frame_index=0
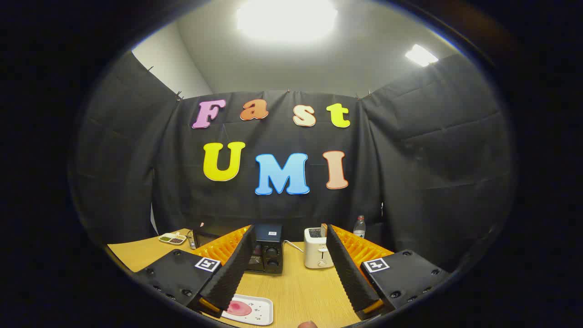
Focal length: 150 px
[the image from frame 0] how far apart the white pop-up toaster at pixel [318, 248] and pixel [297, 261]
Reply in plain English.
Just about 16.8 cm.
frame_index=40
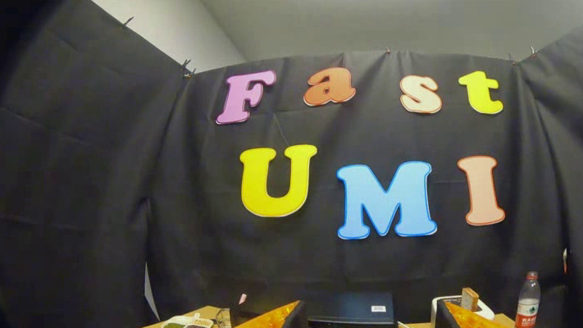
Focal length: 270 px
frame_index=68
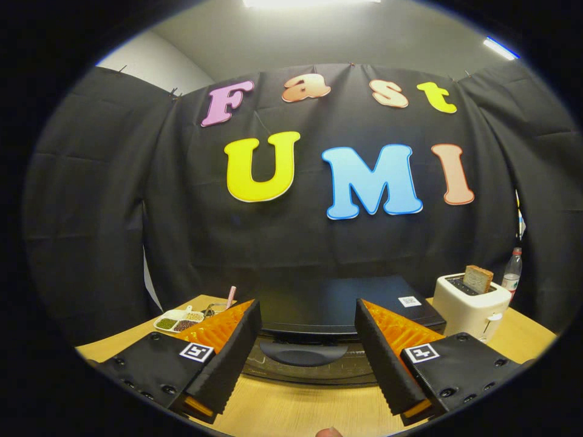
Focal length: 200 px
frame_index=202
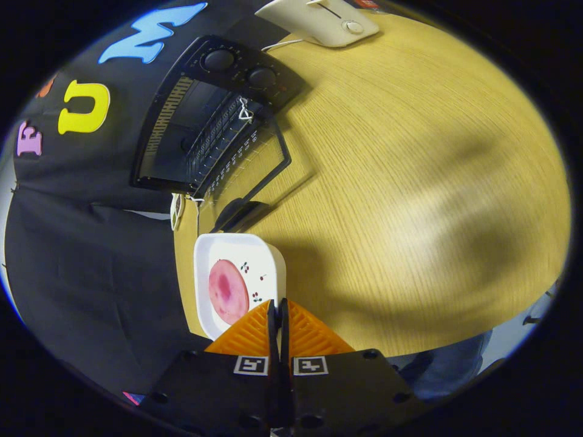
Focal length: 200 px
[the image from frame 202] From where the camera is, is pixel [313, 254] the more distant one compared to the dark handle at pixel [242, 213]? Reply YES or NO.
NO
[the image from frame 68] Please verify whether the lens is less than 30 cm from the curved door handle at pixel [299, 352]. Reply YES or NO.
YES
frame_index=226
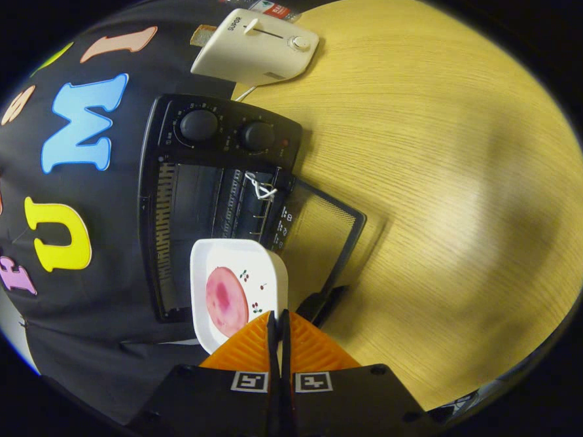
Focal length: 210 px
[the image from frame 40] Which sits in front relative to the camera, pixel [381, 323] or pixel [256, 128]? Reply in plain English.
Pixel [381, 323] is closer.
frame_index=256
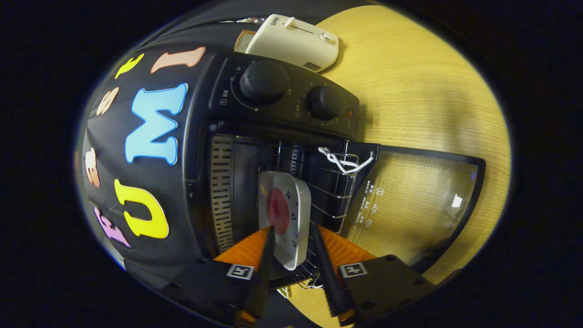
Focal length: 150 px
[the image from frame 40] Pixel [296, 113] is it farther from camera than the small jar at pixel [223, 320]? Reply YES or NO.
YES
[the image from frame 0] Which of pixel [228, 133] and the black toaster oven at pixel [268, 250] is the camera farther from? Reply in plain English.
Probably pixel [228, 133].
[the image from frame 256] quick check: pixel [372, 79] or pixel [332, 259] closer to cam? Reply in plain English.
Pixel [332, 259] is nearer the lens.
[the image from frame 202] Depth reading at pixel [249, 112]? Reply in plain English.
22.8 cm or so.
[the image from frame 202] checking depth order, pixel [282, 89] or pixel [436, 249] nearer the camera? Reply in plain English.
Looks like pixel [436, 249].
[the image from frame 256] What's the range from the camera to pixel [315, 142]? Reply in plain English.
Roughly 13.8 cm from the viewpoint.
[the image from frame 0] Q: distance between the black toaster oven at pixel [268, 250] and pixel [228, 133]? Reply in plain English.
Estimated: 95.6 cm.
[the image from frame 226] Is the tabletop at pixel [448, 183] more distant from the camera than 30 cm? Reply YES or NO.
NO
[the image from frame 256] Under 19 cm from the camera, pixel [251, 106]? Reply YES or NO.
YES
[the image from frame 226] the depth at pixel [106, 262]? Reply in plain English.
55.7 cm, roughly.
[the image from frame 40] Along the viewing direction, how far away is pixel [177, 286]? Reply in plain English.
The depth is 101.0 cm.
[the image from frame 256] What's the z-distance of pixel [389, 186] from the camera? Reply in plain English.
It's 14.1 cm away.
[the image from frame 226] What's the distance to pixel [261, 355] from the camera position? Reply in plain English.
About 8.3 cm.
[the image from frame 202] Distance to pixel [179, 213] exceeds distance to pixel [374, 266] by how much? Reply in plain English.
41.0 cm, approximately.
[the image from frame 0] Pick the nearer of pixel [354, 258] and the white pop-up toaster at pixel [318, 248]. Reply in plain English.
The nearer one is pixel [354, 258].
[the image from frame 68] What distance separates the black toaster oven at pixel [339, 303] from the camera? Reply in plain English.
About 28.3 cm from the camera.
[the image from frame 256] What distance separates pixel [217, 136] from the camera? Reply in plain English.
10.0 cm or so.
